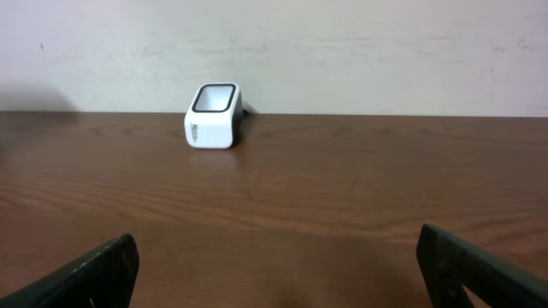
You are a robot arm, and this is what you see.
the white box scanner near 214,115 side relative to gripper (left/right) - Left
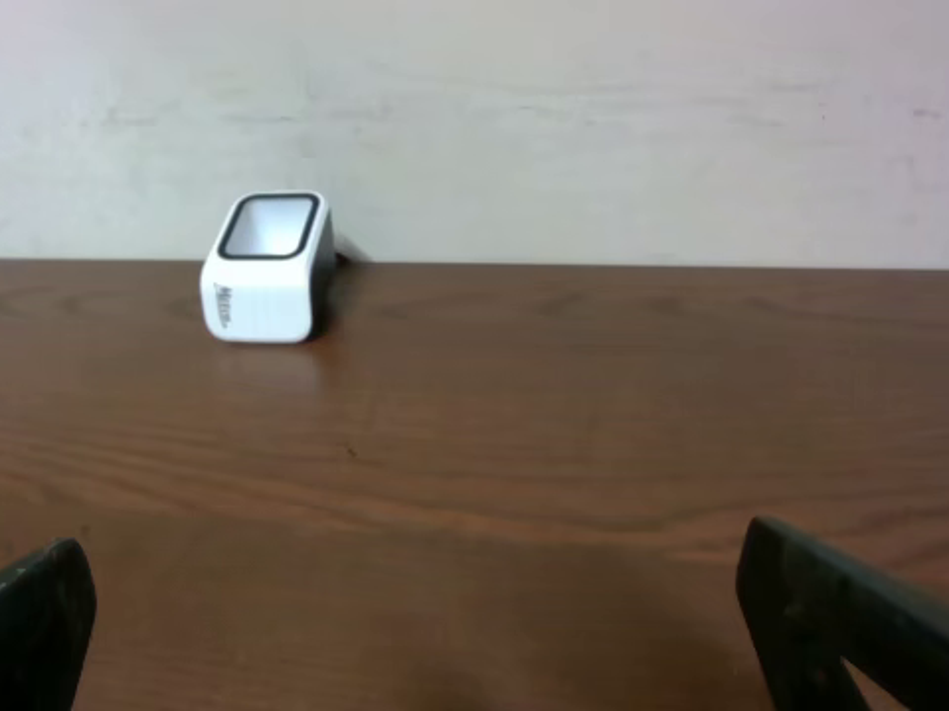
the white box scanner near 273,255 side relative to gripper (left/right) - Left
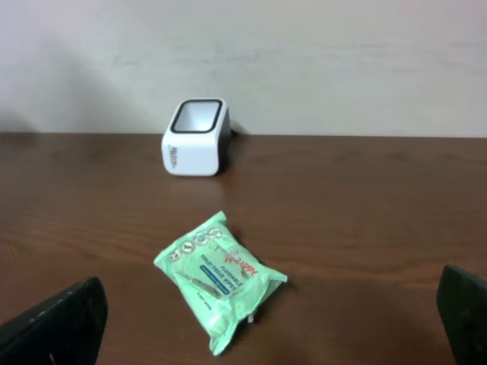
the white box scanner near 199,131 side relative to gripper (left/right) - Left
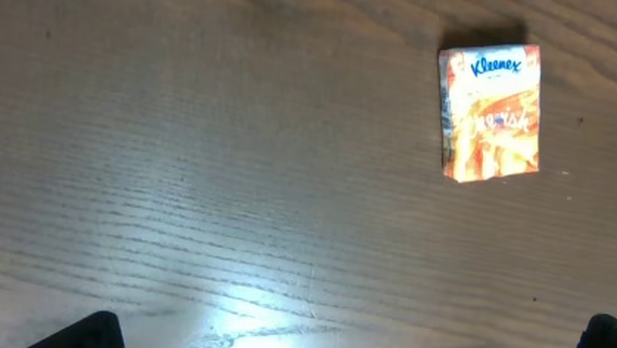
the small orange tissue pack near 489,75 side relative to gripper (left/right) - Right
